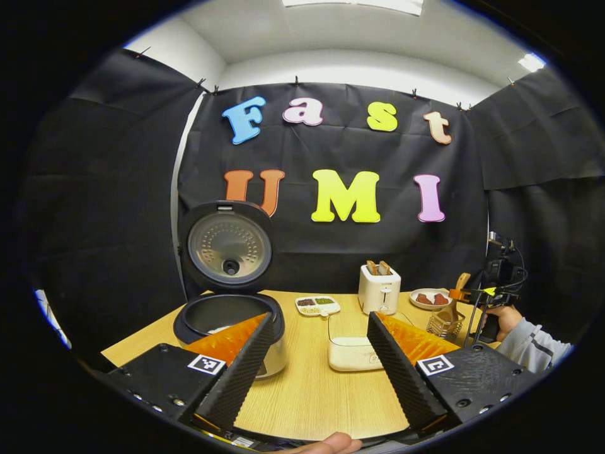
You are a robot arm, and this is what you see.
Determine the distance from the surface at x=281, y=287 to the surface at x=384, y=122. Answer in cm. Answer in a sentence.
The Euclidean distance from the surface at x=281, y=287 to the surface at x=384, y=122 measures 122.0 cm.
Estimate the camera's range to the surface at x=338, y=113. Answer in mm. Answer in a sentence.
Seen from the camera, the surface at x=338, y=113 lies at a depth of 1001 mm.
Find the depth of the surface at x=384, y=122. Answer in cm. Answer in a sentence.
From where the picture was taken, the surface at x=384, y=122 is about 98.6 cm away.
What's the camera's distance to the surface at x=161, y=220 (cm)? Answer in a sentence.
The camera is separated from the surface at x=161, y=220 by 89.1 cm.
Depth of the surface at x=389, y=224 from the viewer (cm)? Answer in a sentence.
The surface at x=389, y=224 appears at a camera distance of 97.0 cm.
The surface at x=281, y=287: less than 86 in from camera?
Yes.
